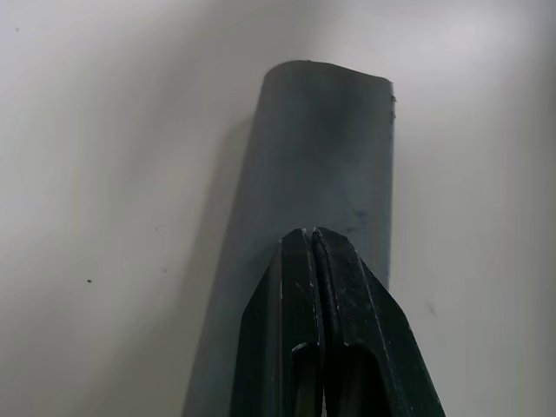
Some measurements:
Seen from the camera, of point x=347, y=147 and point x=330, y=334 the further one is point x=347, y=147.
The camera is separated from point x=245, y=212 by 4.1 inches.
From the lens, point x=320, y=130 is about 4.4 inches away.
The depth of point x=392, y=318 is 2.5 inches.
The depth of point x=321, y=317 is 2.6 inches.
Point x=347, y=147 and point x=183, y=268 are 2.9 inches apart.
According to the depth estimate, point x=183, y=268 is 5.0 inches from the camera.
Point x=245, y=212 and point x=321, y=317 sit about 1.9 inches from each other.
